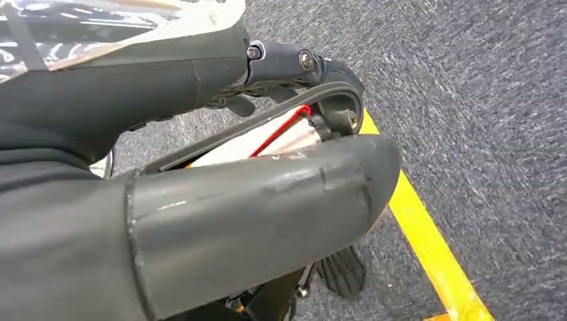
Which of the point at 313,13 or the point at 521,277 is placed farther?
the point at 313,13

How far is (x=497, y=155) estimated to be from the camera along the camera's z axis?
0.494 m

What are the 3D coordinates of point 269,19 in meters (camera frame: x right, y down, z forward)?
(-0.055, -0.419, 0.836)

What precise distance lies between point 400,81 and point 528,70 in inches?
8.29

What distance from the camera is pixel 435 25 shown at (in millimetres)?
574

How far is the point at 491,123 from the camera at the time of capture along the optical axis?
504 millimetres

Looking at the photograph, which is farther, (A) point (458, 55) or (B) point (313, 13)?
(B) point (313, 13)

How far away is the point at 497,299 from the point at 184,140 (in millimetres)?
925

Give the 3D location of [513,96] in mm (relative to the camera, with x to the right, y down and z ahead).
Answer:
(390, -113, 490)

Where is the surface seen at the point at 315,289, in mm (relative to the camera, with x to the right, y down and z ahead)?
(62, 287, 645)

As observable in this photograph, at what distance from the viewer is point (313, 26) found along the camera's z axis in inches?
29.33

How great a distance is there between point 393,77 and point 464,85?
137 mm

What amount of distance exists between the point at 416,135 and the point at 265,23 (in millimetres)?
552

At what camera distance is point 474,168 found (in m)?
0.511

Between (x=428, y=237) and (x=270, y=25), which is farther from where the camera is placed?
(x=270, y=25)

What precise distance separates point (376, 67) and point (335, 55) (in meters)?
0.114

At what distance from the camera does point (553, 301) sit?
17.13 inches

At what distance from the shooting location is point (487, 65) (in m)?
0.517

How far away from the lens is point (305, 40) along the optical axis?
2.484 feet

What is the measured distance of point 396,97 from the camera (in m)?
0.606

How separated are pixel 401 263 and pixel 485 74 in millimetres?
386
